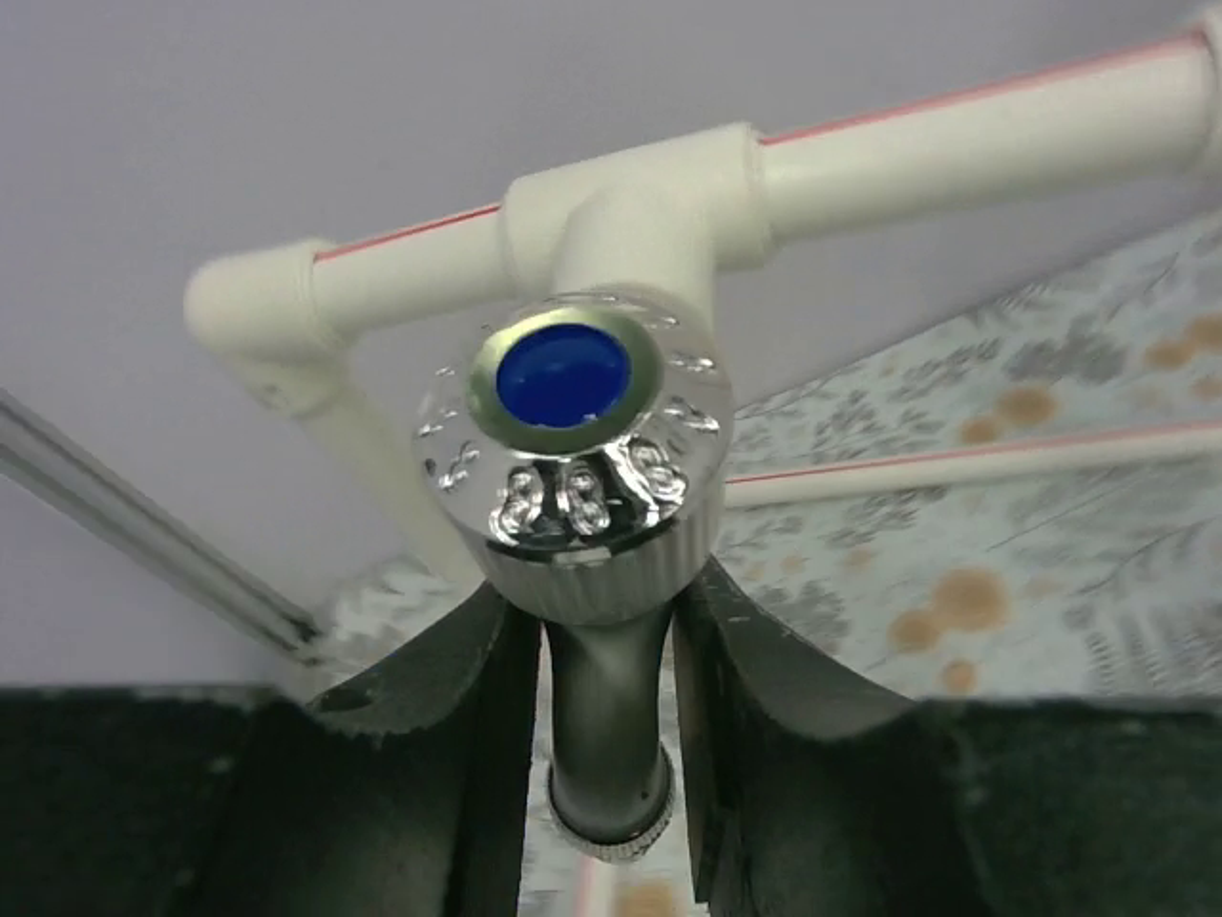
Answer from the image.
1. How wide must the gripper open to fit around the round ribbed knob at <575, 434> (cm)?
3.8 cm
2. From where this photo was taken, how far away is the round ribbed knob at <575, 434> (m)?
0.087 m
